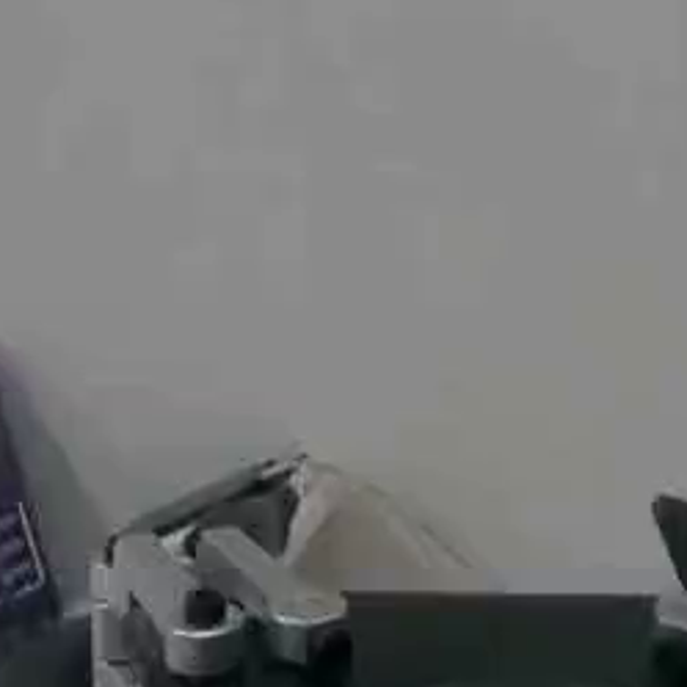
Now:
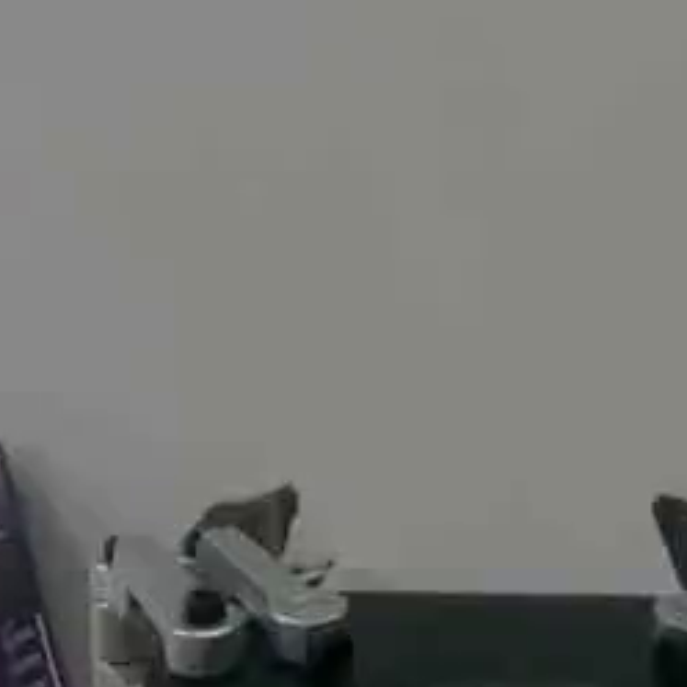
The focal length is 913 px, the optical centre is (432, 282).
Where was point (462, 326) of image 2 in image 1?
[433, 228]
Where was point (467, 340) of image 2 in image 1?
[439, 242]
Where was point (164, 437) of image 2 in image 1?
[140, 333]
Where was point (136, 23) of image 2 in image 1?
out of view
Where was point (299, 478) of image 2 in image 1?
[273, 375]
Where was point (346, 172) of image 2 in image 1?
[321, 72]
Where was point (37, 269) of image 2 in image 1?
[12, 165]
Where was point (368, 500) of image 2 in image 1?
[340, 397]
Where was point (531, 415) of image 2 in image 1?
[499, 316]
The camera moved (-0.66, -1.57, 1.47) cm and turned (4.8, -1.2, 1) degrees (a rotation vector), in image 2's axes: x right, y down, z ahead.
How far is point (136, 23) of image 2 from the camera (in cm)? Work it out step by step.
In image 1: out of view, so can't triangulate
Depth by eye ≈ 71.7 cm
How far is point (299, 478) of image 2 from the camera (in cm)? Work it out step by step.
In image 1: (273, 375)
Lens distortion: small
Without the rotation = (273, 375) rotated by (-4.8, 1.2, -1) degrees = (293, 455)
Shift in y = 455 - 478 = -23 px
Pixels from centre = 455 - 282 = 173 px
Depth = (focal length * move down - pixels from centre * move ahead) / shift = (913 * (-1.57) - 173 * 1.47) / (-23) = (-1433.41 - 254.31) / (-23) = -1687.72 / (-23) = 73.4 cm
